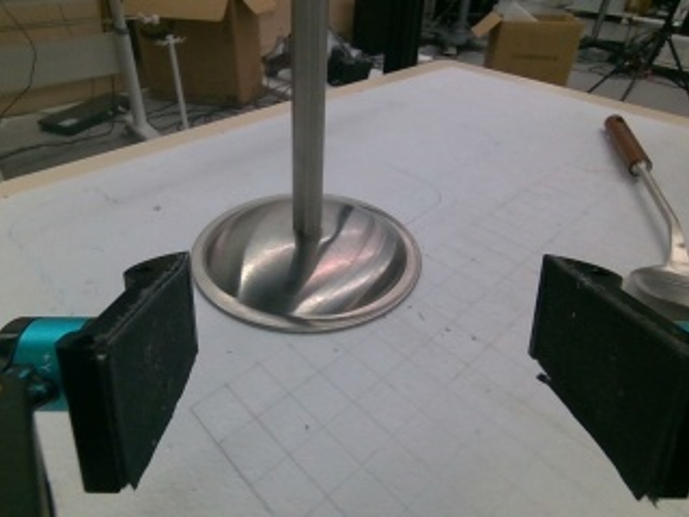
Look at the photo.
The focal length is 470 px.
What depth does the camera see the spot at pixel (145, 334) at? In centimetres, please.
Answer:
~7.4 centimetres.
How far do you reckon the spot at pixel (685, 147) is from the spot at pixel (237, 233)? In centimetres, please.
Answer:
~46.1 centimetres.
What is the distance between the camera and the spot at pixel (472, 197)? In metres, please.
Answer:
~0.382 metres.
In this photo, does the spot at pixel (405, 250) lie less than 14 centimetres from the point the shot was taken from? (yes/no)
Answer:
No.
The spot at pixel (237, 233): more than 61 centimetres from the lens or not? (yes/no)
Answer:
No.
